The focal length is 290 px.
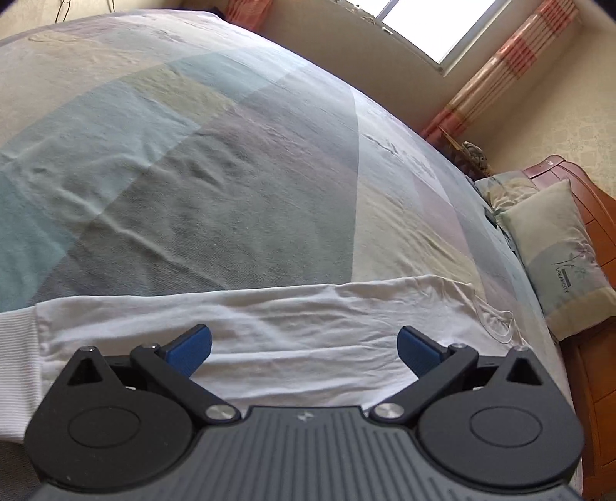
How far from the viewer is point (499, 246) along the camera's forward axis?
864 millimetres

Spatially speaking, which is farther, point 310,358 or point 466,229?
point 466,229

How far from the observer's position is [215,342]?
18.5 centimetres

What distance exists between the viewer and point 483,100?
1.735 metres

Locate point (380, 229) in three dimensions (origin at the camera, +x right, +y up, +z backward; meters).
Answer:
(0.109, 0.045, -0.407)

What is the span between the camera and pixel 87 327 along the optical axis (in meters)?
0.139

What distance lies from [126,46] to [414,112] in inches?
89.47

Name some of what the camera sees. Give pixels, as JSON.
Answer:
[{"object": "wooden headboard", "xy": [589, 215]}]

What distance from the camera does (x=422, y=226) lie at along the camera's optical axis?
51.0 cm

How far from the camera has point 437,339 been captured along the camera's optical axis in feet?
1.081

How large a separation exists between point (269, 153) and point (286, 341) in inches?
10.35

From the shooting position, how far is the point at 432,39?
5.535 feet

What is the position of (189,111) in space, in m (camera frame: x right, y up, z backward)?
(-0.160, 0.206, -0.338)

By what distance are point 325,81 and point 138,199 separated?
970 millimetres

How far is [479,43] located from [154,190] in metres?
2.673

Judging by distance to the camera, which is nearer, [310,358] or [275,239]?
[310,358]

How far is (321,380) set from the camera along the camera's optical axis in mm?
209

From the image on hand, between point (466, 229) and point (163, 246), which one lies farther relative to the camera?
point (466, 229)
